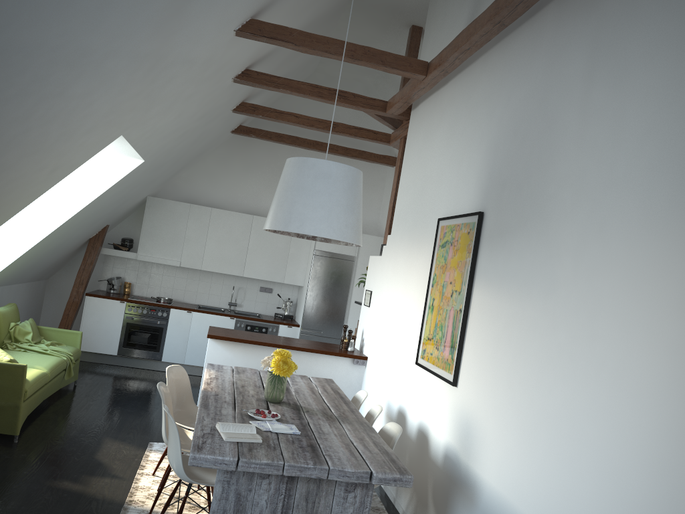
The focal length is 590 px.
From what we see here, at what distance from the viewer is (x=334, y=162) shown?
3888mm

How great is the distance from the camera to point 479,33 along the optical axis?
13.1 feet

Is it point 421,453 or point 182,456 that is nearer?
point 182,456

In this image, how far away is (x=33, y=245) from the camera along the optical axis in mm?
6202

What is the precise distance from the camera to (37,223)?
20.4 ft

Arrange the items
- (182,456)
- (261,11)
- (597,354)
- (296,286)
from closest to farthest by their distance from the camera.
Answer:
(597,354)
(182,456)
(261,11)
(296,286)

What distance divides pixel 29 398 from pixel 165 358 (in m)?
3.22

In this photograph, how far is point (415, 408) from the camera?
4.65 metres

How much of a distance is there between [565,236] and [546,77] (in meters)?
1.05

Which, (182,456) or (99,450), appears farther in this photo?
(99,450)

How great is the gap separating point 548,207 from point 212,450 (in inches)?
84.5

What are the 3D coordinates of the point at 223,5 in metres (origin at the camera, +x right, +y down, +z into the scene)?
(-0.82, -1.72, 4.05)

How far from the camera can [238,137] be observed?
29.6 feet

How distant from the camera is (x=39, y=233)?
6.21m

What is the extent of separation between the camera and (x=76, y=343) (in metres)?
6.69

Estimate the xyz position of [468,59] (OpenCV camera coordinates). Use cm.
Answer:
(102, -159, 480)

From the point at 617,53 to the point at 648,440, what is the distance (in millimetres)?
1754

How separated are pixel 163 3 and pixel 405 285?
3.11m

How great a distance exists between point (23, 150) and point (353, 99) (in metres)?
3.37

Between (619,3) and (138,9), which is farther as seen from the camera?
(138,9)

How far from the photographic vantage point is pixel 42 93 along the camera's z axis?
10.8ft

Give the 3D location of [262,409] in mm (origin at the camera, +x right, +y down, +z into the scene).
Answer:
(-507, 969, 3762)

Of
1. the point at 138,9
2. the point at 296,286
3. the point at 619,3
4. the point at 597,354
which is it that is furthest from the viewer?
the point at 296,286
